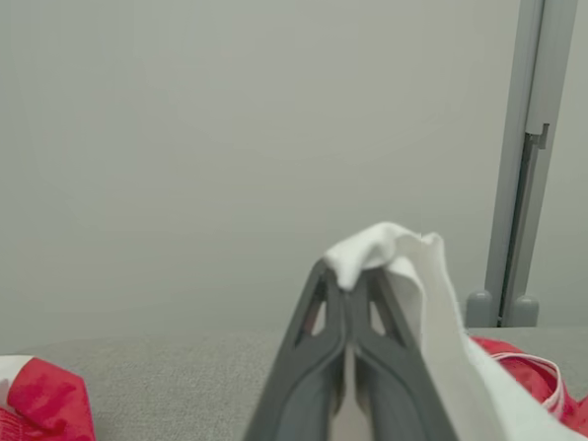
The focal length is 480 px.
Does the surface at x=278, y=98 lie beyond 130 centimetres of the camera? Reply YES or NO. NO
Does the surface at x=6, y=104 lie beyond 110 centimetres of the camera? Reply YES or NO. NO
Does the surface at x=47, y=279 lie beyond 140 centimetres of the camera? Reply YES or NO. NO
